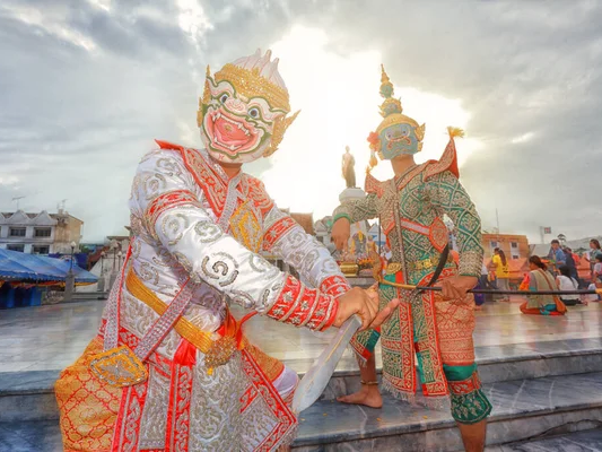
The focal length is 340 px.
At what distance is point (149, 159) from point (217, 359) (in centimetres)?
80

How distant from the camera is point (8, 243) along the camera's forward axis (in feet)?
137

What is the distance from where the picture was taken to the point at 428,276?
2492mm

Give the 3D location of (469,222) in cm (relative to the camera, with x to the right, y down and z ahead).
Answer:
(115, -3, 230)

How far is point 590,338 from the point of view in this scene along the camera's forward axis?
4561 millimetres

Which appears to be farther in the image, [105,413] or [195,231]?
[105,413]

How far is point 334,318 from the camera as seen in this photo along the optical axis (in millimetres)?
1063

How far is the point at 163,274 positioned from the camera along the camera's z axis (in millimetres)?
1325

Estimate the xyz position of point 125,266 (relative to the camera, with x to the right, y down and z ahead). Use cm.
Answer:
(-76, 17, 148)

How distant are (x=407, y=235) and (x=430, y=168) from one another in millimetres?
537

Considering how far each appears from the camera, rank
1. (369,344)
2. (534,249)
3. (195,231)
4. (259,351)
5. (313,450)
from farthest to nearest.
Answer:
(534,249)
(369,344)
(313,450)
(259,351)
(195,231)

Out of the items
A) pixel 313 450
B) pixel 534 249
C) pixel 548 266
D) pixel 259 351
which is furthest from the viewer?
pixel 534 249

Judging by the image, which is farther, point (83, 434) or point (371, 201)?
point (371, 201)

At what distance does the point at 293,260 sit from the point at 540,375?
3564 mm

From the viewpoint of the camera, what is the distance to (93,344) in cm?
141

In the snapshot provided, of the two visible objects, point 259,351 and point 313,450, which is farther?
point 313,450

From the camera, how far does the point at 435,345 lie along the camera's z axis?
90.5 inches

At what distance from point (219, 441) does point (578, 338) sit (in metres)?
5.40

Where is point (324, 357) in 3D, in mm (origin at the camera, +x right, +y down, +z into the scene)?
(74, 408, 1050)

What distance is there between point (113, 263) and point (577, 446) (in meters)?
32.3

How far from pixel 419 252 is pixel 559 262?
11421 millimetres

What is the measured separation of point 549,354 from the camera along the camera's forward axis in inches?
144

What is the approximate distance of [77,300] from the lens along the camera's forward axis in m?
21.7
